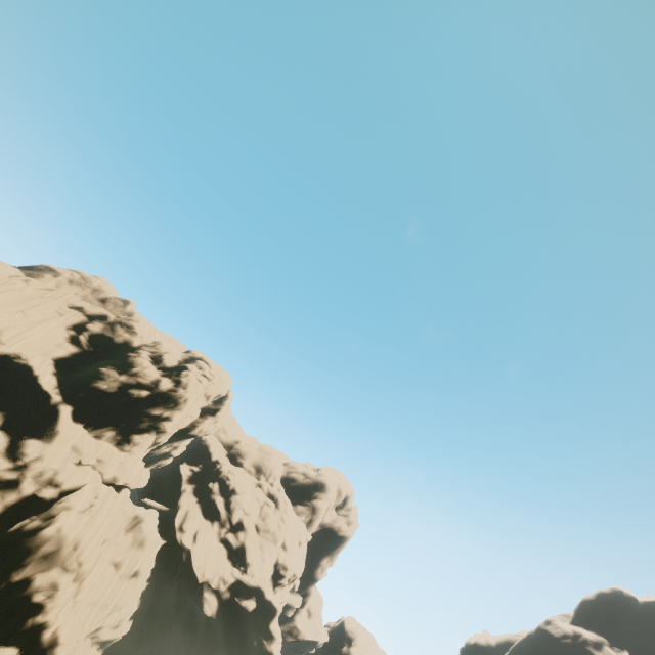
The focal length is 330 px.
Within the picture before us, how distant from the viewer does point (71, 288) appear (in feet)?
164

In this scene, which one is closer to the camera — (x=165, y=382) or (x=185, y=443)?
(x=165, y=382)

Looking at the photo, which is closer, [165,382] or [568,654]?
[165,382]

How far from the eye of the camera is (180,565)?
4366 cm

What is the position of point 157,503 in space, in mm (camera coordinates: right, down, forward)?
(-25821, 26596, 49625)

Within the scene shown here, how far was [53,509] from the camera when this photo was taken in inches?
1143

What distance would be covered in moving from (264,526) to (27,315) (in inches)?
1792

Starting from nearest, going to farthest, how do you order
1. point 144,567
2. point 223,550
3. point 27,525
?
point 27,525
point 144,567
point 223,550

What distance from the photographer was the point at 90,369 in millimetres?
39781

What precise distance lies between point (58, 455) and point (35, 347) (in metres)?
14.7

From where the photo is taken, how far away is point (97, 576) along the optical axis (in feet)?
105

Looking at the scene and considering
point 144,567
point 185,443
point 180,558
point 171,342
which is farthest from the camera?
point 171,342

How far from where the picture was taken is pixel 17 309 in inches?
1542

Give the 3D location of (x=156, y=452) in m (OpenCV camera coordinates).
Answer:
(-26.12, 19.10, 49.91)

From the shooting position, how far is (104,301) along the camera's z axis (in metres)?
52.6

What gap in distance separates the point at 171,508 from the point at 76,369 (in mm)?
27476

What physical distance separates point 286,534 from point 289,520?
279 cm

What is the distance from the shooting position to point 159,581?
4081 centimetres

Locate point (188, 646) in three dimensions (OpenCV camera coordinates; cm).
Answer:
(-1649, 3790, 3894)

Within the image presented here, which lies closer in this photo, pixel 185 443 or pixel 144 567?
pixel 144 567

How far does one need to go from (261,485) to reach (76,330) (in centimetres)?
4161

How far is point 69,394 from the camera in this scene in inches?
1444

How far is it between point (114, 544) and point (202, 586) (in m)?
14.2
